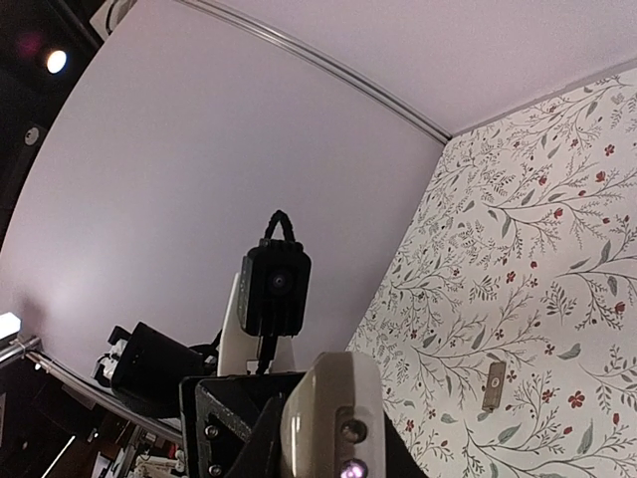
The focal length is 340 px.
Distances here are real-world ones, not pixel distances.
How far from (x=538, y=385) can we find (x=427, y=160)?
68.2 centimetres

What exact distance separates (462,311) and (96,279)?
2.571ft

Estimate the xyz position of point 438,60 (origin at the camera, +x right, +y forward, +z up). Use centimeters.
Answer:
(23.5, 58.7, 35.3)

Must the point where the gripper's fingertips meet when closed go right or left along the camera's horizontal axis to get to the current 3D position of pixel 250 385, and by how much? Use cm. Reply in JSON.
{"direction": "left", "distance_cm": 3.8}

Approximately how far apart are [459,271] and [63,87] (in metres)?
2.913

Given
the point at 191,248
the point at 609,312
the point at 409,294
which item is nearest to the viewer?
the point at 609,312

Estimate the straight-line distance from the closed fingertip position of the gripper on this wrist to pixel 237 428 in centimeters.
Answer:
5.5

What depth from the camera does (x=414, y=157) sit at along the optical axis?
2.778ft

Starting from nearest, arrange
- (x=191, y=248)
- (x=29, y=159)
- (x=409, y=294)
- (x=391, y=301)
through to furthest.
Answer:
(x=409, y=294), (x=391, y=301), (x=191, y=248), (x=29, y=159)

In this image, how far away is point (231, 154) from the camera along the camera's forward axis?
29.75 inches

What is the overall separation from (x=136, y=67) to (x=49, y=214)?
431 mm

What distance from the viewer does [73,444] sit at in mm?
3206

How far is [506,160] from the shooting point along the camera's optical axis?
20.53 inches

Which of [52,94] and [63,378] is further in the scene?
[52,94]

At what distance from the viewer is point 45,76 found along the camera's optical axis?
1.829 meters

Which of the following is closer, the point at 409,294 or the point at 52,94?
the point at 409,294

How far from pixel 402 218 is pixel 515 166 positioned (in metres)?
0.373

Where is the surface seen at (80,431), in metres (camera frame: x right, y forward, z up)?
(-0.681, 0.687, -0.549)

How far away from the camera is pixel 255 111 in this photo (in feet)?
2.510

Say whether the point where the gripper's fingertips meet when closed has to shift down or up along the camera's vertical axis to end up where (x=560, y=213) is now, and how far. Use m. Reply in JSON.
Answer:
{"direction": "up", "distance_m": 0.083}

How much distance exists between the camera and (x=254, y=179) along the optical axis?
768mm

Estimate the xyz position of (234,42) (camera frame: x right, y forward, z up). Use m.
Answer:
(-0.218, 0.749, 0.497)

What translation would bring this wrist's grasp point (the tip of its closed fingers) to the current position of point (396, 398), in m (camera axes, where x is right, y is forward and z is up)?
(0.119, 0.395, -0.202)

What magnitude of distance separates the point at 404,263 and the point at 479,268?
0.250 metres

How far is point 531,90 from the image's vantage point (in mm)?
502

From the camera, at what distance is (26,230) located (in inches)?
25.47
